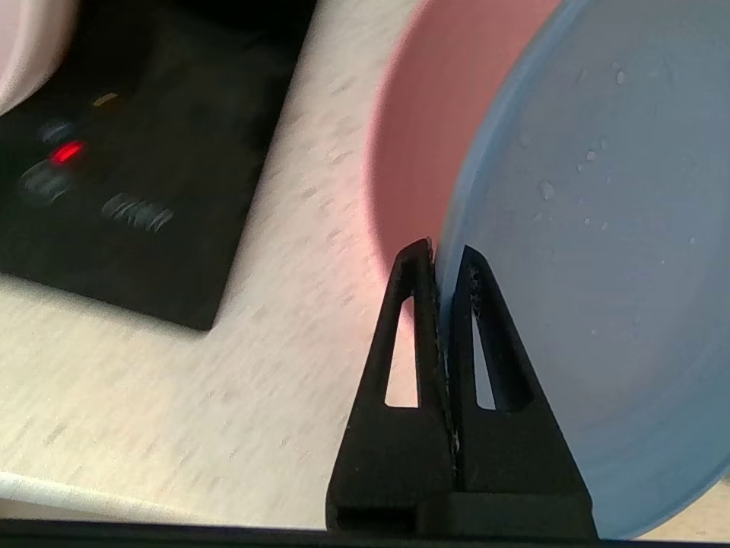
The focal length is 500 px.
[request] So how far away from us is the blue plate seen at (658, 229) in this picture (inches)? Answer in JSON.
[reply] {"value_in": 6.6}
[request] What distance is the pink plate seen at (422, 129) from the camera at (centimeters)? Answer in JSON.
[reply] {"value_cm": 18.6}
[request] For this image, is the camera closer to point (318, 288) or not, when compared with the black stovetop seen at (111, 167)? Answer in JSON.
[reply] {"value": false}
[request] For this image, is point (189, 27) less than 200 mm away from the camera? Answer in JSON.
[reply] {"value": true}
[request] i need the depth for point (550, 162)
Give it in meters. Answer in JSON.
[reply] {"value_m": 0.139}
